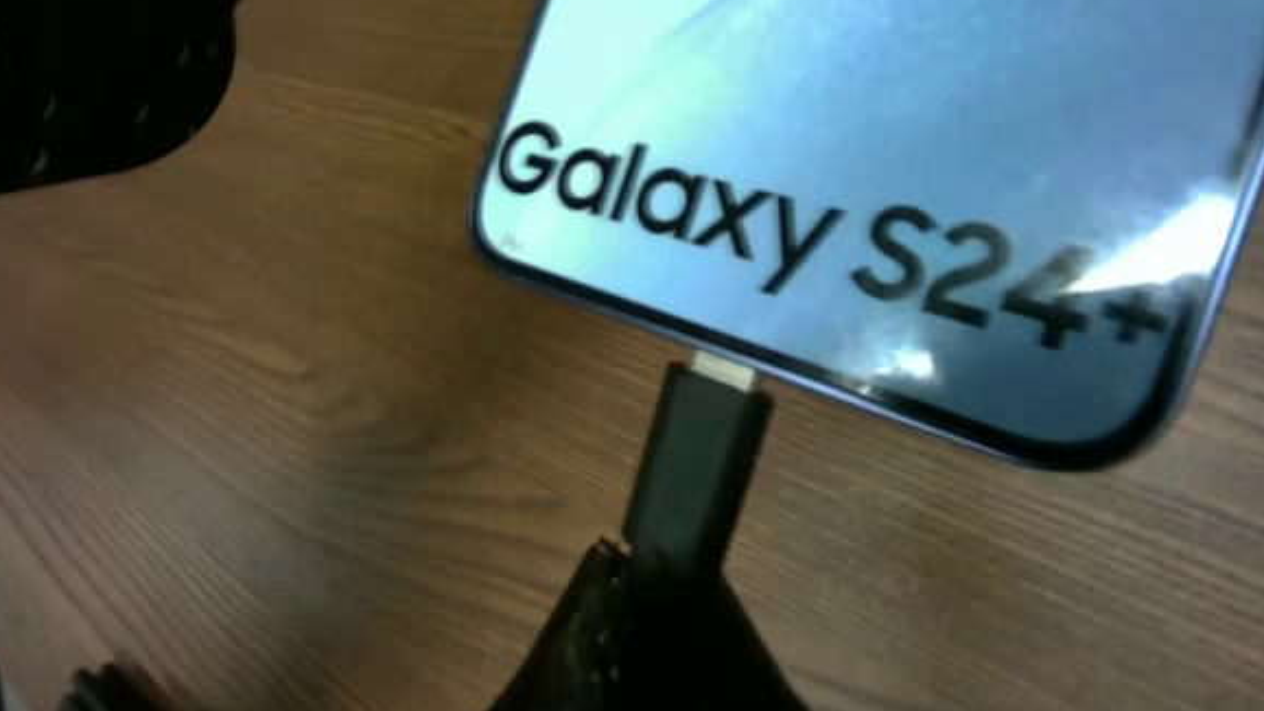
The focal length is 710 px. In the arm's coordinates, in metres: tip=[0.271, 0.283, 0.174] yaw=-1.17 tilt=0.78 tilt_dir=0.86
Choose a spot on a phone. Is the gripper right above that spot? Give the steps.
Phone: at (880, 152)
Where the gripper would land: (868, 535)
Error right in the picture: about 0.034 m
Error up in the picture: about 0.042 m
Picture right, in the arm's axes = (cos(yaw), sin(yaw)) = (cos(-1.17), sin(-1.17)) = (0.390, -0.921)
Picture up, in the arm's axes = (-sin(yaw), cos(yaw)) = (0.921, 0.390)
Move = error right * picture right + error up * picture up = 0.034 * (0.390, -0.921) + 0.042 * (0.921, 0.390) = (0.052, -0.015) m
Goal = tip + move = (0.271, 0.283) + (0.052, -0.015) = (0.323, 0.268) m
Distance to move = sqrt(0.052^2 + (-0.015)^2) = 0.054 m
Lined up (within 0.02 m)? 0.054 >= 0.02, so no
